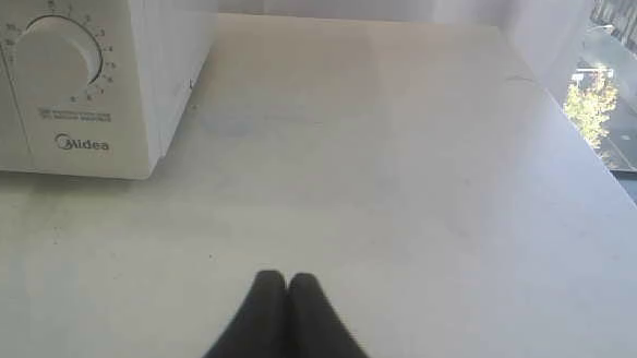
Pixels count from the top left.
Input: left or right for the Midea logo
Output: Left
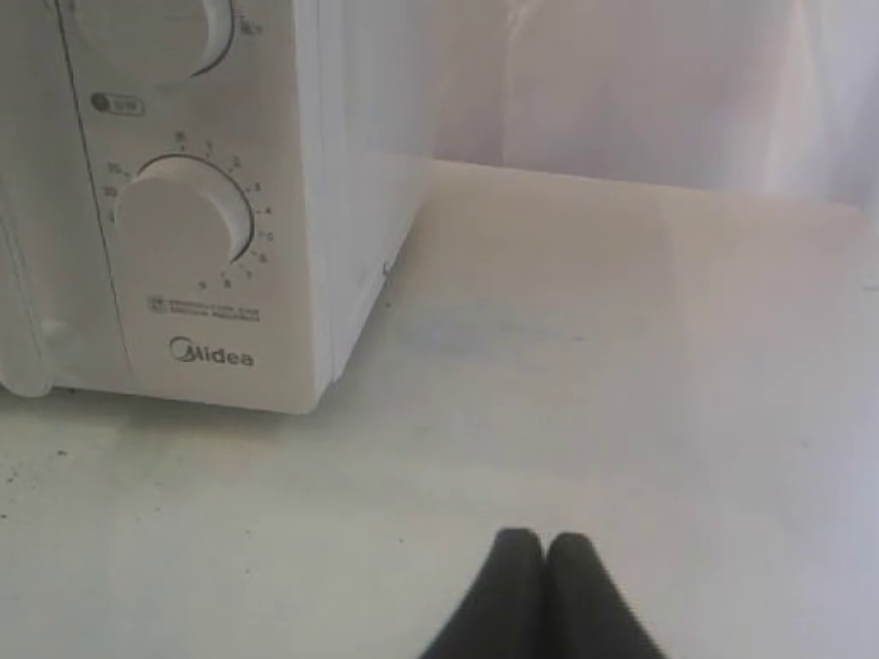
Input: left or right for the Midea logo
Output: Left
